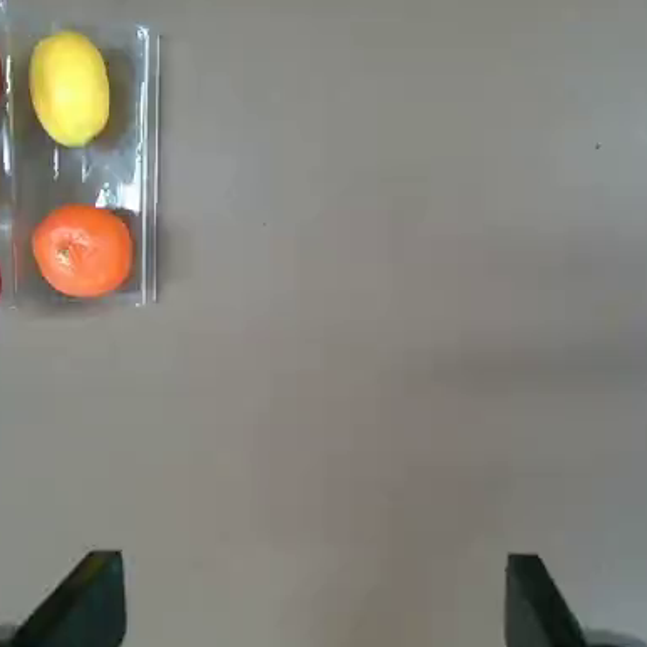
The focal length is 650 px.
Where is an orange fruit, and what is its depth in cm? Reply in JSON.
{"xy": [84, 250], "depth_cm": 49.8}
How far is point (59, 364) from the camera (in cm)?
59.5
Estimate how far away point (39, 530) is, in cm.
63.0
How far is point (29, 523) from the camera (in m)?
0.629
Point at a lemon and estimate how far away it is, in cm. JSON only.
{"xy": [69, 74], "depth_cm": 47.2}
